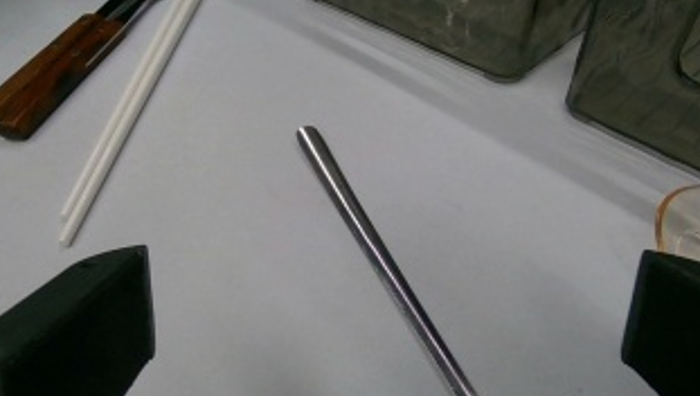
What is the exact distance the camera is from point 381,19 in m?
0.258

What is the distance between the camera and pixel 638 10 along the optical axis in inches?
6.40

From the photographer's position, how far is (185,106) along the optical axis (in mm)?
237

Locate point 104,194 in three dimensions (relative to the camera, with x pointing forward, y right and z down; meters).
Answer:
(0.201, -0.102, -0.001)

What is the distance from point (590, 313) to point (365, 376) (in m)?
0.069

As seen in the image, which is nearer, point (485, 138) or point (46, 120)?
point (485, 138)

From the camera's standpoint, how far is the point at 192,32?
286 mm

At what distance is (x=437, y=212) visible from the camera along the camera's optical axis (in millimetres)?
176

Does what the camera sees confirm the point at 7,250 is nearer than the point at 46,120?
Yes

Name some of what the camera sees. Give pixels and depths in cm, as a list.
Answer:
- spoon [401,293]: 15.4 cm

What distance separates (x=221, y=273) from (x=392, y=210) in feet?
0.212

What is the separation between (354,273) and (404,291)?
0.70 inches

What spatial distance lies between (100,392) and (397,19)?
22.2 centimetres

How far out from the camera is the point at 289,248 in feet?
0.563

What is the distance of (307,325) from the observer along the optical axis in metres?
0.150

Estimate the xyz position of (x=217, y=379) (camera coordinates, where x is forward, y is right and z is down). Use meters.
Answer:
(0.141, -0.039, 0.054)

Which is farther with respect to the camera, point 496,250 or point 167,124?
point 167,124

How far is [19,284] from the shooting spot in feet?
0.566
